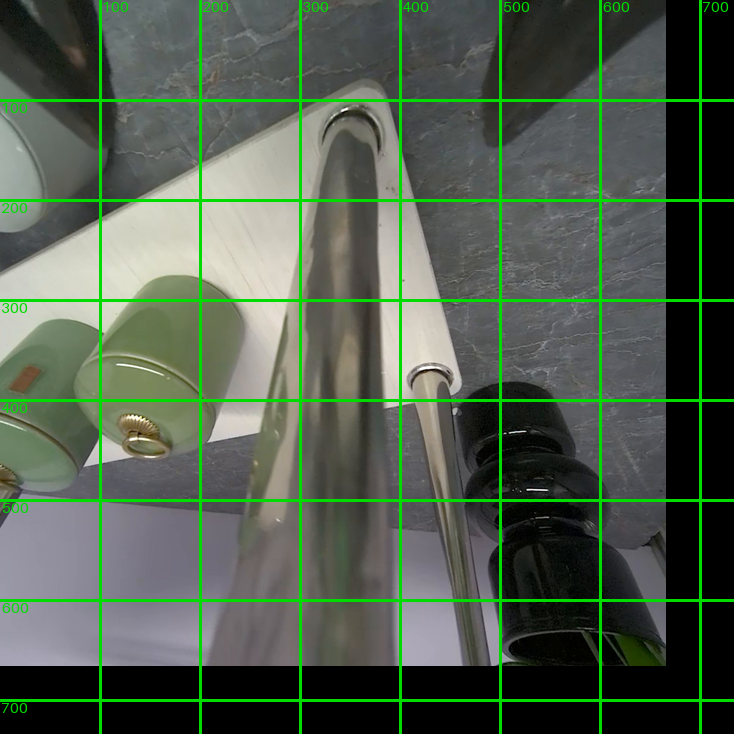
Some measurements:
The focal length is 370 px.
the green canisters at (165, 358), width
Around 7.0 cm.
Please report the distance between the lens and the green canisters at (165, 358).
Around 18.2 cm.
